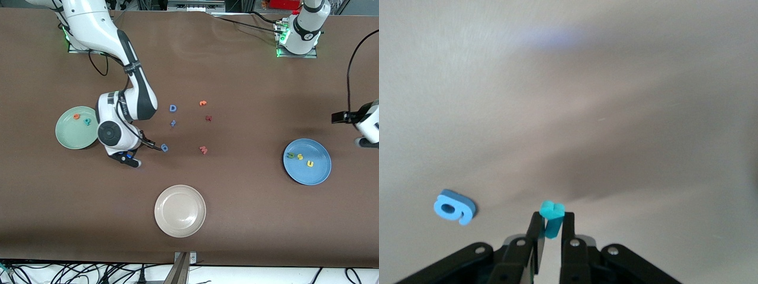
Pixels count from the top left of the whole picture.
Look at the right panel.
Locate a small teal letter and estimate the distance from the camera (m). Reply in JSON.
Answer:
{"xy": [552, 215], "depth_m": 0.145}

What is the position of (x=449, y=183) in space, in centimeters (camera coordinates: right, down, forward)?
(-10.1, 3.4, 19.2)

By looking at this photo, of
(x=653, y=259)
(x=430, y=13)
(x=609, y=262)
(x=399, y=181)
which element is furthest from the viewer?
(x=653, y=259)

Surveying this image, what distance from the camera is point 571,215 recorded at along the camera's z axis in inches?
5.98

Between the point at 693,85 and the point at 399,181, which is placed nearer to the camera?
the point at 693,85

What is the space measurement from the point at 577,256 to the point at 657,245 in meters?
0.153

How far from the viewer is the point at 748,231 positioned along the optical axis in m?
0.219

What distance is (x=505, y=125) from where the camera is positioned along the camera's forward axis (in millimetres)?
173

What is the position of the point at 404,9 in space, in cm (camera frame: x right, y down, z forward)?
(-10.3, -8.3, 14.2)

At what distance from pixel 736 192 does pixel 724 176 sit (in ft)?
0.077

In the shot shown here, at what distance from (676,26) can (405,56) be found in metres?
0.181

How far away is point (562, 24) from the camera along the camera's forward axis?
0.146 meters

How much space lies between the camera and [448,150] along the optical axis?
18.0cm

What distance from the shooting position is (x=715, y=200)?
20.4 cm

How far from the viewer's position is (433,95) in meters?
0.163

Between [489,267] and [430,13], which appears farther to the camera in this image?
[430,13]

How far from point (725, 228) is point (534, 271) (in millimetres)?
192

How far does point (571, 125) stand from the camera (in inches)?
6.83
